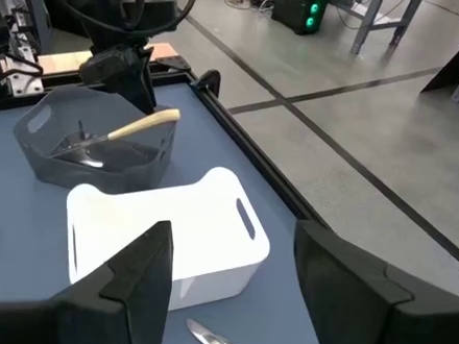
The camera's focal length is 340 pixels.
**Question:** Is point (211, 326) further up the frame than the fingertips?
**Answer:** no

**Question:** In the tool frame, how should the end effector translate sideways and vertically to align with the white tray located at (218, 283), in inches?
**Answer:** 0.4 in right / 6.2 in down

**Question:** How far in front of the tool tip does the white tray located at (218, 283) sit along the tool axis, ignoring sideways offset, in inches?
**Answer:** 7.6 in

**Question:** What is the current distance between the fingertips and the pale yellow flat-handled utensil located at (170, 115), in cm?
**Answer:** 38.8 cm

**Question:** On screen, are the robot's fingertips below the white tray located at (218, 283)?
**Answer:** no

